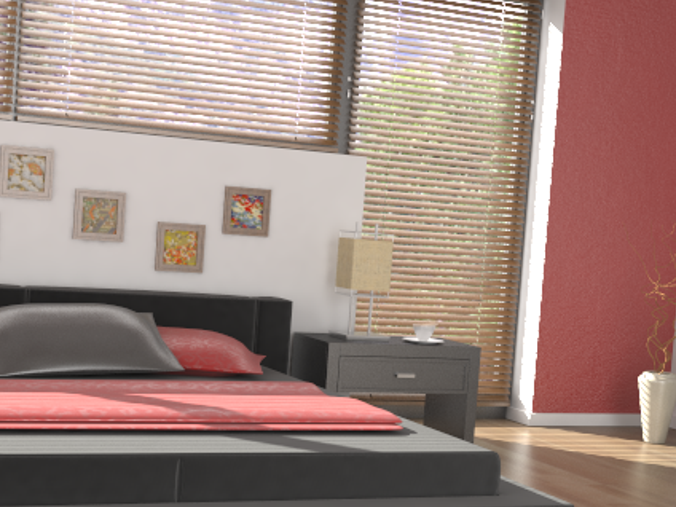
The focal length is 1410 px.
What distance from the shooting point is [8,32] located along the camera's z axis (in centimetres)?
589

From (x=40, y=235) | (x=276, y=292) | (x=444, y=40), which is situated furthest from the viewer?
(x=444, y=40)

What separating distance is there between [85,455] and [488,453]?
1122 millimetres

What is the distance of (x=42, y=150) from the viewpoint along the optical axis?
5.69 metres

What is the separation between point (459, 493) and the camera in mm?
3884

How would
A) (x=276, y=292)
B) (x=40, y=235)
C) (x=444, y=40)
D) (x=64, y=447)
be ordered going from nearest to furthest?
(x=64, y=447)
(x=40, y=235)
(x=276, y=292)
(x=444, y=40)

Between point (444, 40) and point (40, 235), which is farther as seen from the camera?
point (444, 40)

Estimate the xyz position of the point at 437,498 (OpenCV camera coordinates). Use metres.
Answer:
(0.27, 0.67, 3.83)

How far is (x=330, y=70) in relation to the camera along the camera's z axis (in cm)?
644

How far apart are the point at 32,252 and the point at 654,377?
2783 mm

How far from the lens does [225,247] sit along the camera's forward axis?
19.7 feet

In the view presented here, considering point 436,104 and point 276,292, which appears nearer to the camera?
point 276,292

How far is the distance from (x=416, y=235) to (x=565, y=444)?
121 cm

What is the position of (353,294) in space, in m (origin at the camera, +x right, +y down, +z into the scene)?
(0.07, 0.17, 6.00)

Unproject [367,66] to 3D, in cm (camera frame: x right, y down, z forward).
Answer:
(14, -85, 652)

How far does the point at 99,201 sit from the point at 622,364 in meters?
2.72

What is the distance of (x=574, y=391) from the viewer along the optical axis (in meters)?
6.82

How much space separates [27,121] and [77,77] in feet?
0.96

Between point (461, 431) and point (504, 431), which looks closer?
point (461, 431)

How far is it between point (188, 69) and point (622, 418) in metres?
2.70

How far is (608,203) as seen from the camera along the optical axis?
22.4 ft

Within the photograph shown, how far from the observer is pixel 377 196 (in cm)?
663

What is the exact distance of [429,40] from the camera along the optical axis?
6.60 metres
